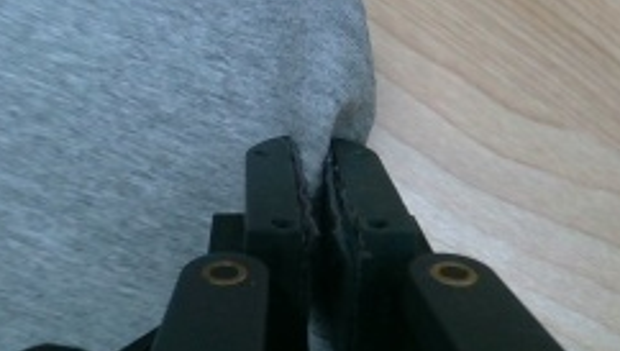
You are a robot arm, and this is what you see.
The estimated depth of pixel (226, 185) from the camera is 0.093m.
The image puts pixel (1, 80) at a depth of 0.113m.
The distance separating pixel (1, 80) and pixel (552, 29) is roughly 0.119m.
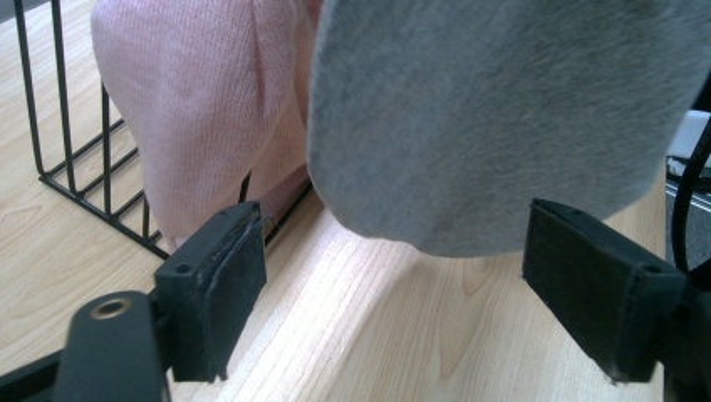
The estimated depth of pixel (41, 287) from the camera is 0.216m.
The image puts pixel (96, 170) at a depth of 0.261m.
The distance separating pixel (41, 287) and pixel (398, 245) is roughly 0.224m.
